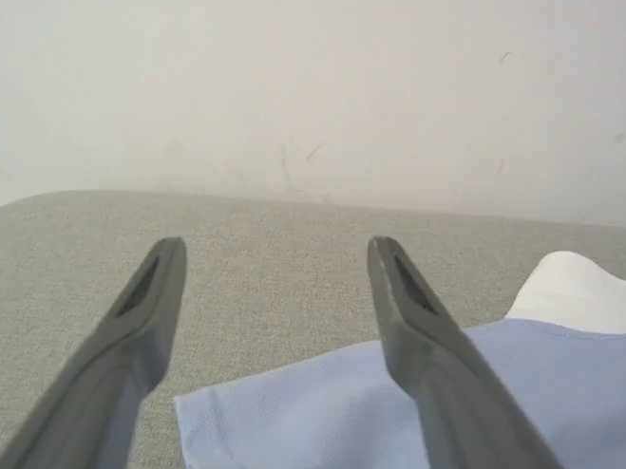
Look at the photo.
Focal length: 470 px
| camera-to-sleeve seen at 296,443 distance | 23.2 cm |
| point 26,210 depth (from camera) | 45.3 cm |
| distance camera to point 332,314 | 30.7 cm |
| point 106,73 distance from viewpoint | 54.4 cm |
